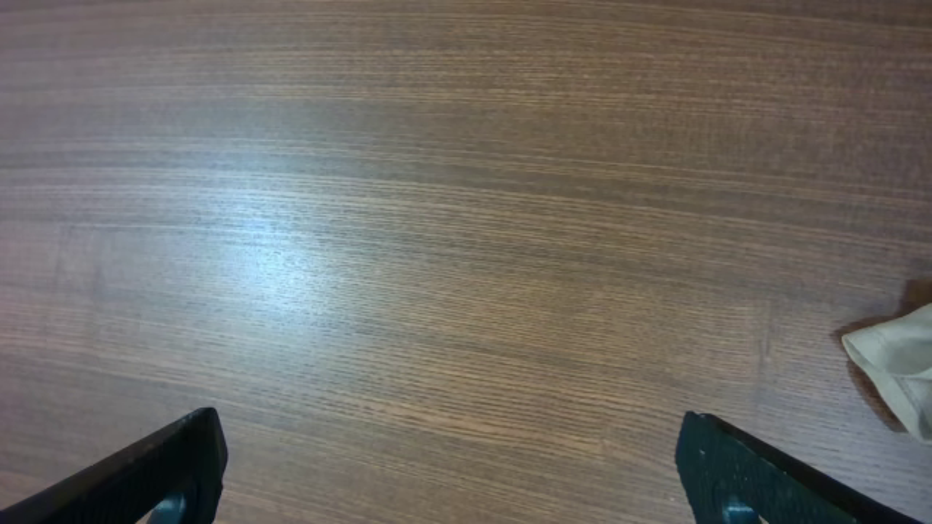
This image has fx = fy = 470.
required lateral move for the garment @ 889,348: right
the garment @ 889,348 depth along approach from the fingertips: 12.4 cm
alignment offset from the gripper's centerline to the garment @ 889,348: right: 21.3 cm, then down: 6.6 cm
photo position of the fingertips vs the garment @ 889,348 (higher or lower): lower
